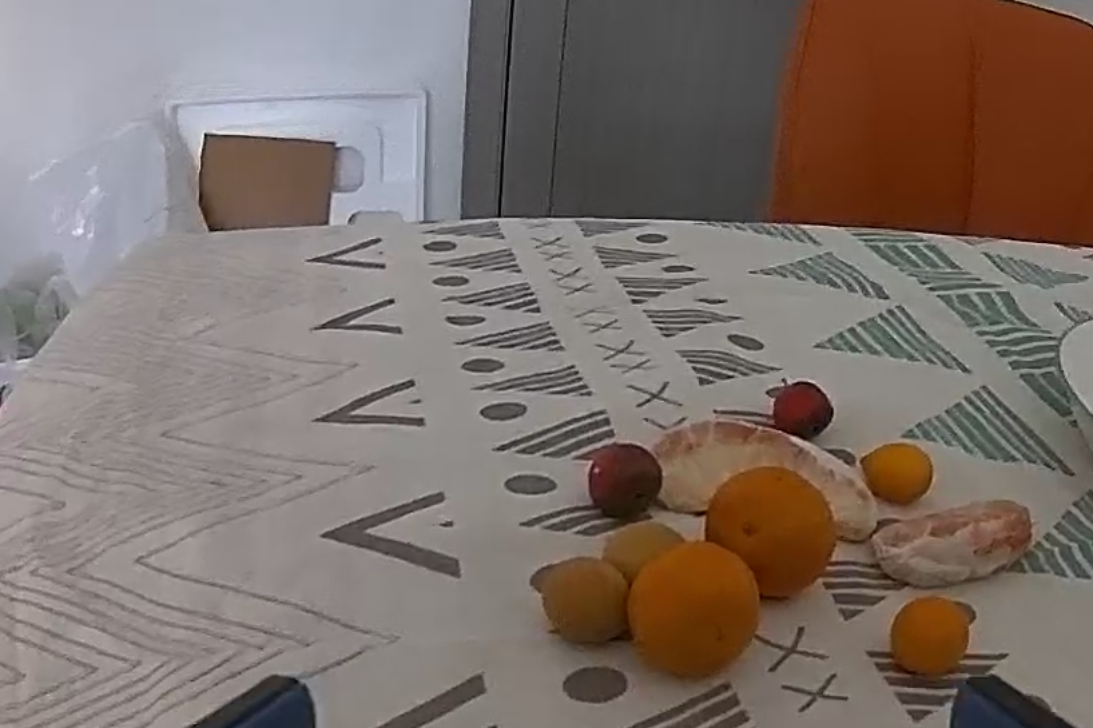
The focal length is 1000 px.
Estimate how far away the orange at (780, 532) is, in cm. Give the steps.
Actual span: about 4.2 cm
Opposite edges: (728, 479), (821, 574)
Apparent span = sqrt((821 - 728)^2 + (574 - 479)^2) = 133 px
Depth = focal length * actual span / apparent span = 1000 * 4.2 / 133 = 31.6 cm
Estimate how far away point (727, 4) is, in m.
1.65
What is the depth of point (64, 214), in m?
1.41
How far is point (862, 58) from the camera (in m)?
0.81
